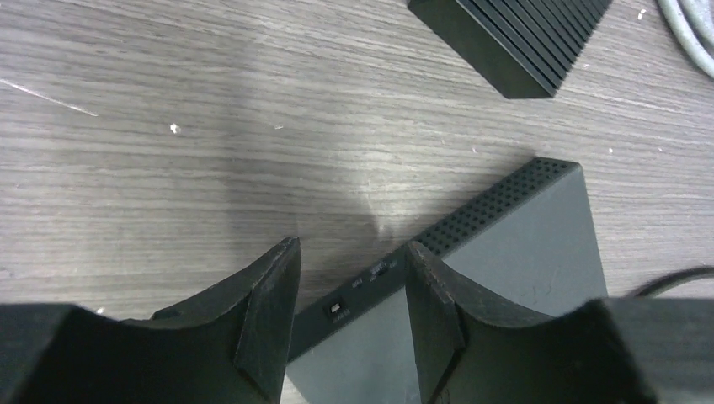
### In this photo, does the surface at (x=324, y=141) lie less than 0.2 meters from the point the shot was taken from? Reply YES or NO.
YES.

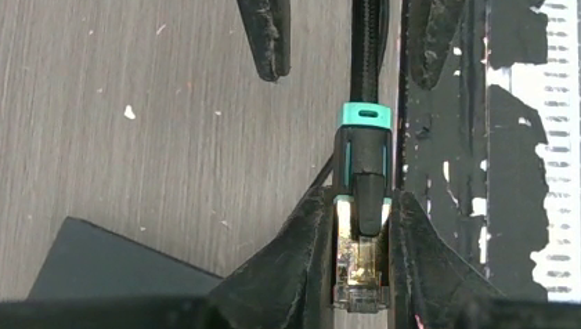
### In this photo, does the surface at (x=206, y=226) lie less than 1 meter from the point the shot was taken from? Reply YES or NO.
YES.

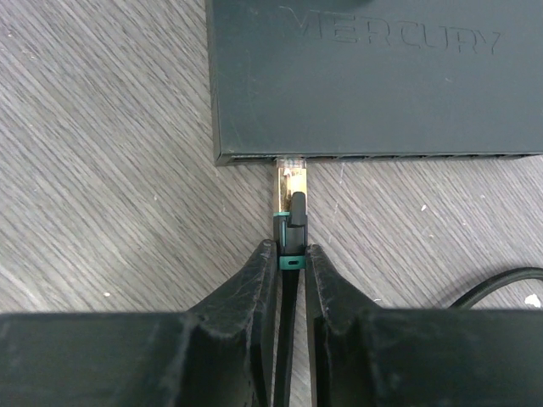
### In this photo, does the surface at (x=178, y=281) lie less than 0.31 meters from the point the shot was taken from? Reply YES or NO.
YES.

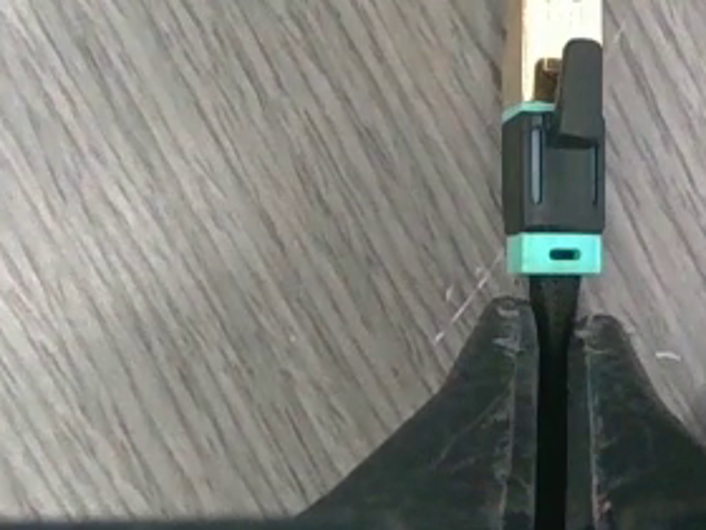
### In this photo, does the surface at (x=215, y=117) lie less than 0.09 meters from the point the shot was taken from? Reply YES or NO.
NO.

